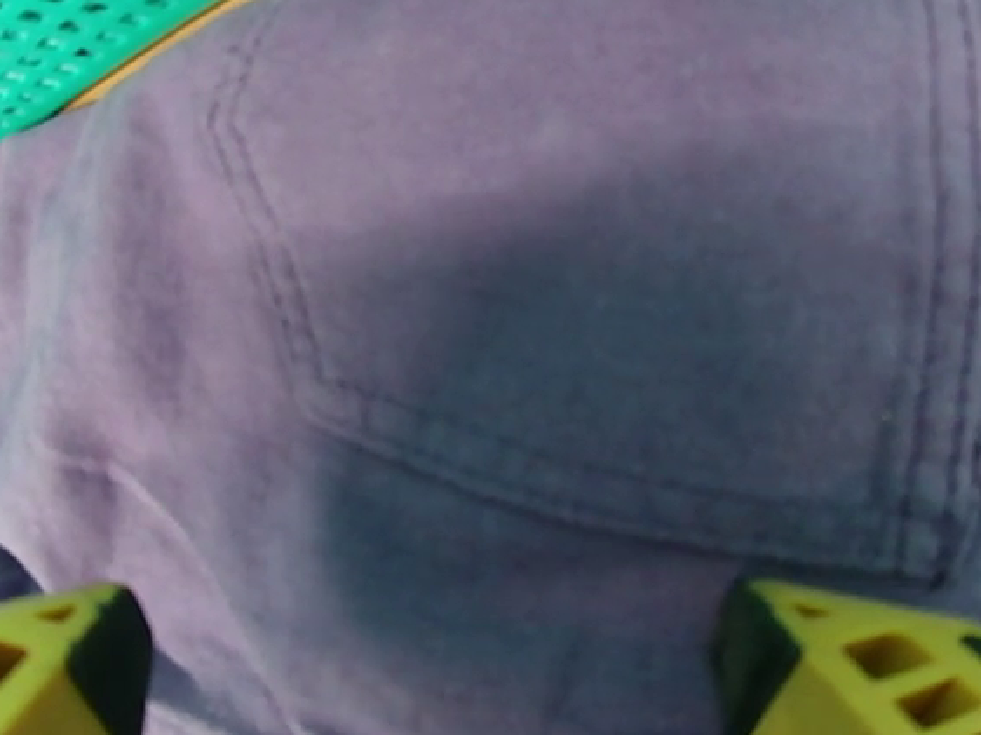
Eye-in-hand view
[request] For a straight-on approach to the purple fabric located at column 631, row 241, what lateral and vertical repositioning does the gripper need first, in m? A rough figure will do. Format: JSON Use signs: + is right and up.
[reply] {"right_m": 0.03, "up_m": 0.04}
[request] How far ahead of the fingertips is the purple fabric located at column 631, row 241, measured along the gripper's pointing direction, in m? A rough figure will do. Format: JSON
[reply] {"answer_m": 0.04}
